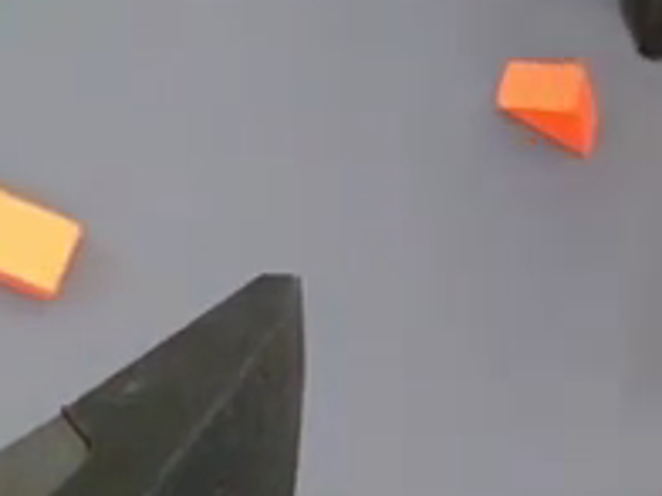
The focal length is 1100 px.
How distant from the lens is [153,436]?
0.07 meters

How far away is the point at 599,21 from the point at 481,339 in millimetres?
207

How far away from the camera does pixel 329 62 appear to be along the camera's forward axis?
0.53 meters

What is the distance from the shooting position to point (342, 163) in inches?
20.34

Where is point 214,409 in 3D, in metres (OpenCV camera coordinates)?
(-0.008, 0.011, 0.077)

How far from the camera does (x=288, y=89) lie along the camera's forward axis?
20.28 inches

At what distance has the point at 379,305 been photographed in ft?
1.66

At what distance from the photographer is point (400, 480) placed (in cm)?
48.8

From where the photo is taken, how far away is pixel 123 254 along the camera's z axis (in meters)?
0.46

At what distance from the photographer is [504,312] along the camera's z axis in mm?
530

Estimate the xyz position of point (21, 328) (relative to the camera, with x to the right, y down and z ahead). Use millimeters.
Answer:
(-119, 30, 441)

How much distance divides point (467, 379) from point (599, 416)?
2.96 inches

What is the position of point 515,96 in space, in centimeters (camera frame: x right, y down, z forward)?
(9.6, -7.9, 55.7)

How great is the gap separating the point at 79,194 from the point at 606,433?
273mm

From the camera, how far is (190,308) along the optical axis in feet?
1.54

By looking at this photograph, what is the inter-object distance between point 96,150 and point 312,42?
121 mm

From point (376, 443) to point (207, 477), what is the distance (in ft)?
1.38
